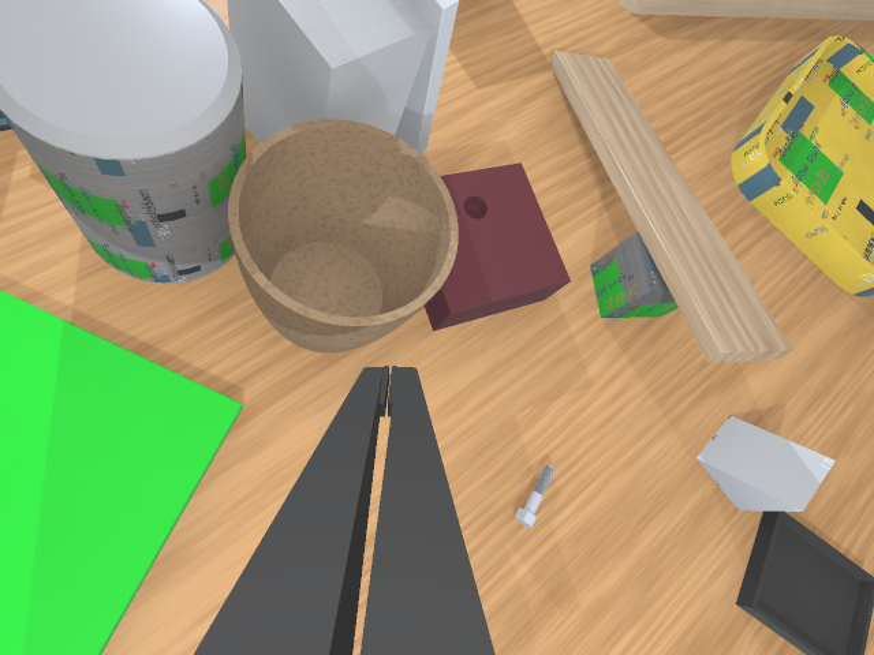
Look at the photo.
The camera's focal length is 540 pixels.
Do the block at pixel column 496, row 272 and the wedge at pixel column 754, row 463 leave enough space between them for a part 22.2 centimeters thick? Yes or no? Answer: no
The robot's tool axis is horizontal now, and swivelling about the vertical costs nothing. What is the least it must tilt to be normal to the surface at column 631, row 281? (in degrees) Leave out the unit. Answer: 0
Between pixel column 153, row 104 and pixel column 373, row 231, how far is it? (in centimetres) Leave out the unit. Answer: 12.1
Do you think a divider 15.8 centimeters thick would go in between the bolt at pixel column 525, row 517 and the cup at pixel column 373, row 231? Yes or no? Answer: no
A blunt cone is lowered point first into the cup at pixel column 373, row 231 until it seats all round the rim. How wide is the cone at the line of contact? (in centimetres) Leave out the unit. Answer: 7.9
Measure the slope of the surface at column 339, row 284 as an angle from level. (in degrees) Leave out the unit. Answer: 0
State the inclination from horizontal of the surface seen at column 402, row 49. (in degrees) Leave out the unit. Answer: 90
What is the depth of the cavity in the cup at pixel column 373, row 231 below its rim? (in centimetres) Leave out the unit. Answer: 8.1
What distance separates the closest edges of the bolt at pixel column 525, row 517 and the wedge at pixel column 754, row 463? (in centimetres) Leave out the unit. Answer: 9.6
